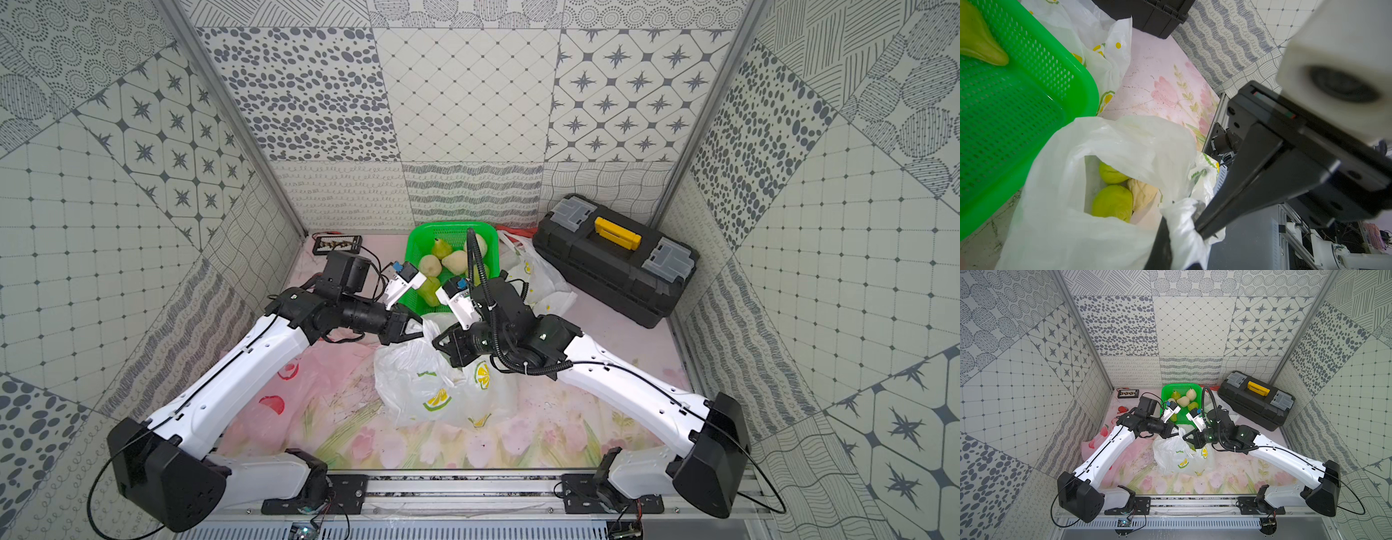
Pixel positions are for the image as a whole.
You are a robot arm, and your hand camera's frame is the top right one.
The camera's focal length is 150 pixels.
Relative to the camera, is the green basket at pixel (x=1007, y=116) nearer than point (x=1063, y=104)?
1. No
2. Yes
2

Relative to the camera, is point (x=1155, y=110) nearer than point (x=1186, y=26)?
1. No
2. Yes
2

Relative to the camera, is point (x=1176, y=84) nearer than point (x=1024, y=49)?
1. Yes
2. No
2

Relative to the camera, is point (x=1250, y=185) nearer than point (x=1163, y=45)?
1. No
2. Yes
2

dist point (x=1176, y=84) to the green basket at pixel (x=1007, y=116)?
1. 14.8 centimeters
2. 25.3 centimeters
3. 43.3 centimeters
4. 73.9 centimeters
3

